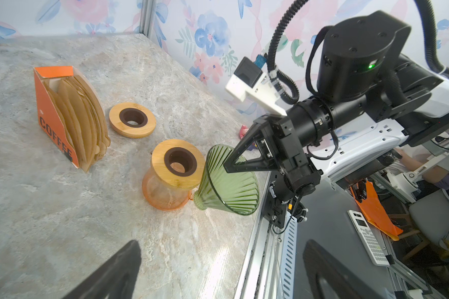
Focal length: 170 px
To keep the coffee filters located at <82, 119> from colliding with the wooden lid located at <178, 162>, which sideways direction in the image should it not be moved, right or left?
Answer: right
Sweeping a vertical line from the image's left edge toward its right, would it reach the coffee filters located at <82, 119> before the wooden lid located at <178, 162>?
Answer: yes
